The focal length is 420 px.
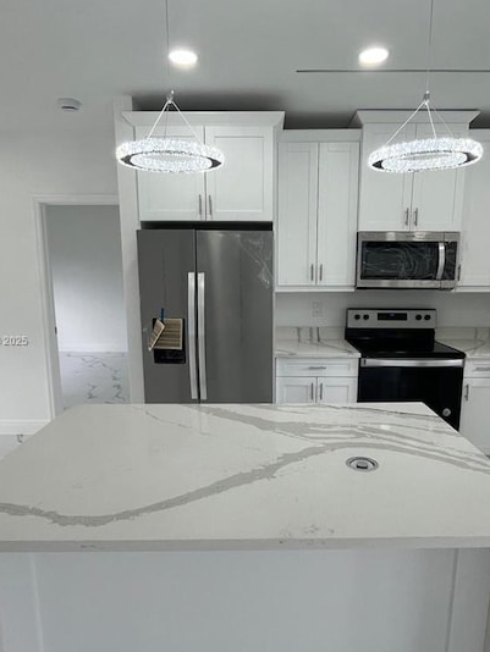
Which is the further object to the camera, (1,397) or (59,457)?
(1,397)

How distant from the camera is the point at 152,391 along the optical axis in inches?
111

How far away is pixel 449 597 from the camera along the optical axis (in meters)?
1.23

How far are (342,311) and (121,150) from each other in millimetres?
2445

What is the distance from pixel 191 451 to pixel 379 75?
7.72 feet

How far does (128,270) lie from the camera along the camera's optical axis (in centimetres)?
295

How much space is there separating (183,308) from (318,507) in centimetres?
191

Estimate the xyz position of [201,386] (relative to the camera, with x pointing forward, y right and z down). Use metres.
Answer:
(2.73, -0.28, 0.40)

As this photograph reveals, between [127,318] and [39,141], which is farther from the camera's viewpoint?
[39,141]

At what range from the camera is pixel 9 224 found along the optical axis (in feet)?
12.2

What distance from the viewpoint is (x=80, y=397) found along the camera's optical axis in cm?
489

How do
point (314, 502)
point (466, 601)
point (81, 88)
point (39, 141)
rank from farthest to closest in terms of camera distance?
point (39, 141), point (81, 88), point (466, 601), point (314, 502)

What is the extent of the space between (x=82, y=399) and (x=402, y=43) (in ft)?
14.3

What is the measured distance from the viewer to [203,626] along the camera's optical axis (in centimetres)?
126

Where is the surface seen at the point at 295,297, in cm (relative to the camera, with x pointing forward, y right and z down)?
(360, 44, -23)

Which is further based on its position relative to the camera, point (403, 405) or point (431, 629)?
point (403, 405)

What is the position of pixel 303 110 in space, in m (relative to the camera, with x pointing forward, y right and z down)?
(3.04, 0.42, -1.52)

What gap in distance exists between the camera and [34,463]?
1.21 m

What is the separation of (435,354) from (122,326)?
5.76 metres

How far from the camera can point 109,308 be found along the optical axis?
7.59m

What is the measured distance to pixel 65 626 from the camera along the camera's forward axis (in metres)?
1.26

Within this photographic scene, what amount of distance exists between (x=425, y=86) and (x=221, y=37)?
127cm

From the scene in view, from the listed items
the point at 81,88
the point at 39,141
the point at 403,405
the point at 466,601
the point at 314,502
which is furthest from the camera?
the point at 39,141
